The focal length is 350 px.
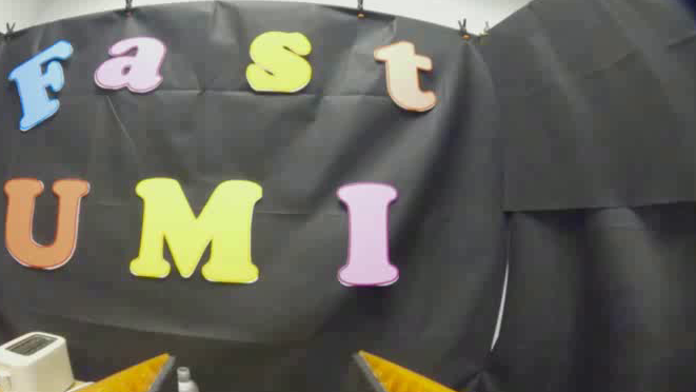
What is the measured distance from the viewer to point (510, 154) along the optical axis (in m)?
0.965

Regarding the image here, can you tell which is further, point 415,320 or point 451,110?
point 451,110

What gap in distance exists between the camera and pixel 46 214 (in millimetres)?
710

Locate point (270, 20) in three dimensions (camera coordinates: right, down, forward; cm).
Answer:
(-22.0, -69.2, 101.0)

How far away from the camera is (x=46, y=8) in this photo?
0.906 meters

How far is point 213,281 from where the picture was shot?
2.604 feet

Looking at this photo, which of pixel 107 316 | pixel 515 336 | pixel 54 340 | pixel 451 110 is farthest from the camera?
pixel 451 110

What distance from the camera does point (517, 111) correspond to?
940mm

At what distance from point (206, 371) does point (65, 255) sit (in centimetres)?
56.0

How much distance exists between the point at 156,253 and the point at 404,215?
2.209 ft

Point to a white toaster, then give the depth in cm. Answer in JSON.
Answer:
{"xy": [32, 368], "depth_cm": 38.7}

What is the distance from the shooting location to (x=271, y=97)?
938mm

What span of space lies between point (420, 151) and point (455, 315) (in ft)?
1.733

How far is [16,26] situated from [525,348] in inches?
98.28

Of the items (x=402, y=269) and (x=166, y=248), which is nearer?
(x=166, y=248)

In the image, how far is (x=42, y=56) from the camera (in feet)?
2.588

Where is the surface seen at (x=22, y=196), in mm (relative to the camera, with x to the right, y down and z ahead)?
(-985, -32, 694)

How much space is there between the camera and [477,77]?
106.3 cm
